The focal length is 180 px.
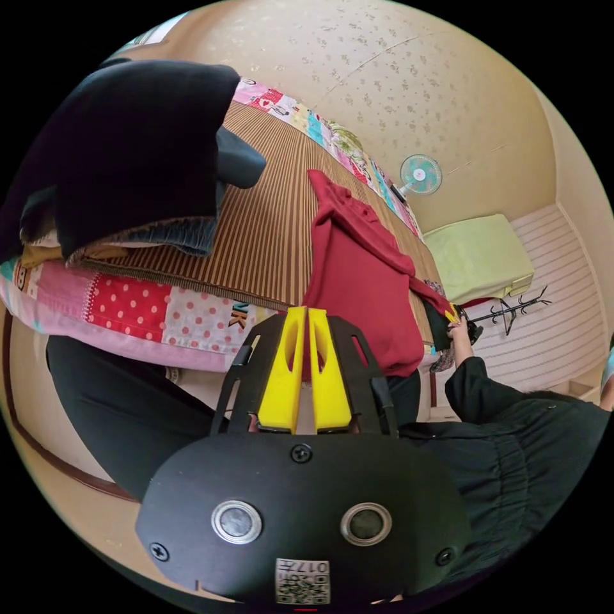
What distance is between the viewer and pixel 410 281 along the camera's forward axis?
78.0cm

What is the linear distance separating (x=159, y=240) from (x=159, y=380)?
21.4 cm

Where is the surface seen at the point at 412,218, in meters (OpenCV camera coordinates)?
(1.008, -0.926, 1.445)

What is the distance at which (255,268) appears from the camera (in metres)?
0.310

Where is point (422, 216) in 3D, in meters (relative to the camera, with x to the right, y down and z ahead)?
(1.541, -1.315, 1.950)

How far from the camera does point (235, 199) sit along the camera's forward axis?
31.8 cm

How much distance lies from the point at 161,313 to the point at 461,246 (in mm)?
2953

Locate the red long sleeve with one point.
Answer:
(358, 281)

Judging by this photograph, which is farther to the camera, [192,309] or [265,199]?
[265,199]

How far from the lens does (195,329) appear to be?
24.4 cm

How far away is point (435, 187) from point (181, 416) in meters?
2.145

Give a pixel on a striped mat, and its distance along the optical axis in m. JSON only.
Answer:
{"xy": [268, 217], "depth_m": 0.363}

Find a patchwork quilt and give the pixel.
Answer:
[128,307]

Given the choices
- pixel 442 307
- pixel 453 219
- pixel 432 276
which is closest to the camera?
pixel 442 307

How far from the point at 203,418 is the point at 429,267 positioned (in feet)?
5.245

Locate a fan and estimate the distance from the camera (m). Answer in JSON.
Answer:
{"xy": [421, 173], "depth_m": 1.162}

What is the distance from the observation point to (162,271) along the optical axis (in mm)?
213

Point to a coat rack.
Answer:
[511,310]

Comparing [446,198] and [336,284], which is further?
[446,198]

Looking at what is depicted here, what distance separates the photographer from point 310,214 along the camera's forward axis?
459mm

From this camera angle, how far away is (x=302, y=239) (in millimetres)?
408

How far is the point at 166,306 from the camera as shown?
0.701 feet
